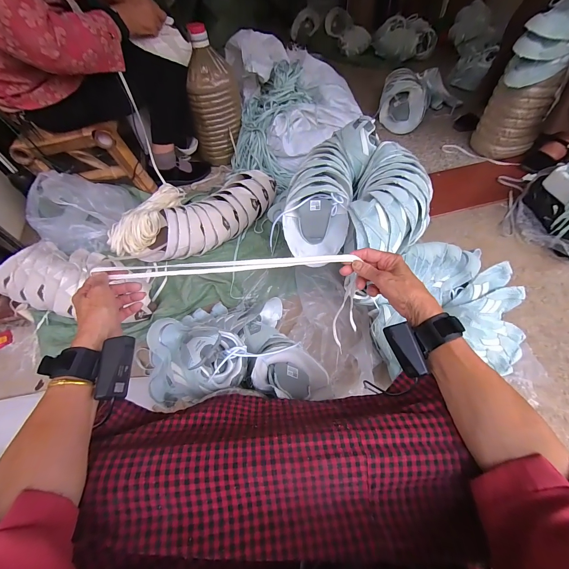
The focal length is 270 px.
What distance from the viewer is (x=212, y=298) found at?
817 millimetres

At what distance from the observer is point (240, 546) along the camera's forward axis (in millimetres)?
266

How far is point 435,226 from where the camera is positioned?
89.6cm

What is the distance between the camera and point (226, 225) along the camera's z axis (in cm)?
82.7

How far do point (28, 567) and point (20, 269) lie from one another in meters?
0.733

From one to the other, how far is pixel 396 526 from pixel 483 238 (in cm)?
90.5

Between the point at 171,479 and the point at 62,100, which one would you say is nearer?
the point at 171,479

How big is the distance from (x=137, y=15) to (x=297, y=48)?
0.598 m

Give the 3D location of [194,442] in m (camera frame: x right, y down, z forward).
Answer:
(-0.105, 0.184, 0.316)

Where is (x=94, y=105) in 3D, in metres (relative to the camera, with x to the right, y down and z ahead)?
(-0.516, -0.486, 0.733)

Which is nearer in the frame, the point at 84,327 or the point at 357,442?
the point at 357,442

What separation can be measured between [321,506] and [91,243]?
95.4cm

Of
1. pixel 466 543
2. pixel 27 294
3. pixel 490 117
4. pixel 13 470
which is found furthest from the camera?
pixel 490 117

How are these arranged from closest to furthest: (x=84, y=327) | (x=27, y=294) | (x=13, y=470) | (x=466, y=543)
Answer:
1. (x=13, y=470)
2. (x=466, y=543)
3. (x=84, y=327)
4. (x=27, y=294)

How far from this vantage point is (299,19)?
185.5 cm

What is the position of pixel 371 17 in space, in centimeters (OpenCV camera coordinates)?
(57.2, -176.1, 178.0)

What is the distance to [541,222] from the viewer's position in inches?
33.77

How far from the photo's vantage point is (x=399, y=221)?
58.4 centimetres

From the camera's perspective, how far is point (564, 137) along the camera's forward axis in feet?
3.138

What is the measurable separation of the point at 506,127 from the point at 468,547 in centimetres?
123.2

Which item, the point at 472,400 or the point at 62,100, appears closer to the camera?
the point at 472,400

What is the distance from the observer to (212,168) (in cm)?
112.3
